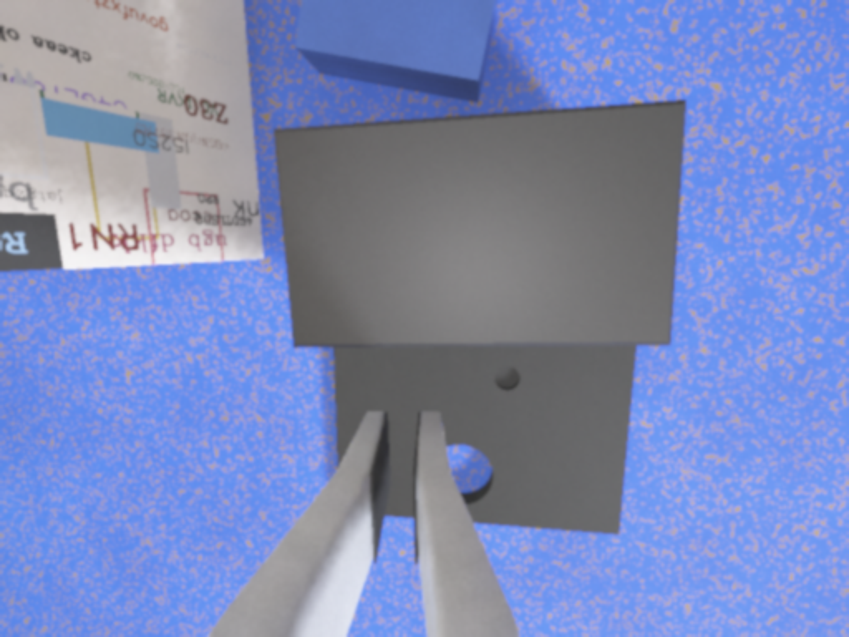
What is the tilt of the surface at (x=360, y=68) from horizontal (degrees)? around 90°
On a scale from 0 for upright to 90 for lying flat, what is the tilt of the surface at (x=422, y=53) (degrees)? around 90°
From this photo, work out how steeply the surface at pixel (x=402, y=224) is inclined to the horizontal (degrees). around 0°
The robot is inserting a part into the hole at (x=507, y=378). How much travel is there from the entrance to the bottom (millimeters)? around 3 millimeters
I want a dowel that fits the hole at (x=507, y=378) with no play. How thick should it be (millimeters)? around 9 millimeters
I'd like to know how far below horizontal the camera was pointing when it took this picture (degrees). around 78°
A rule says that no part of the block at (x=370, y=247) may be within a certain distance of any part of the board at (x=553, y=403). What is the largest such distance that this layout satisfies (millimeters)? around 4 millimeters
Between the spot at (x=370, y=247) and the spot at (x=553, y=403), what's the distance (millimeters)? around 101 millimeters
